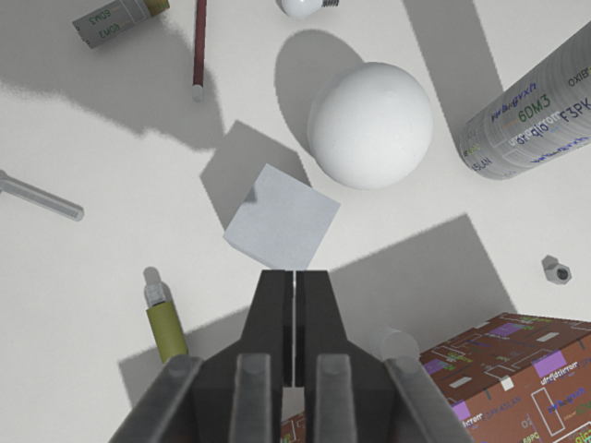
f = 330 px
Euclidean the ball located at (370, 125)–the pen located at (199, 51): 15 cm
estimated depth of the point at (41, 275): 20 cm
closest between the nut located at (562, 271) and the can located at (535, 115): the can
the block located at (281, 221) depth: 18 cm
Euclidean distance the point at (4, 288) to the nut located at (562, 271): 37 cm
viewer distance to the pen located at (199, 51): 24 cm
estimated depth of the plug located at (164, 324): 19 cm
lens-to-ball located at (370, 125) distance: 17 cm
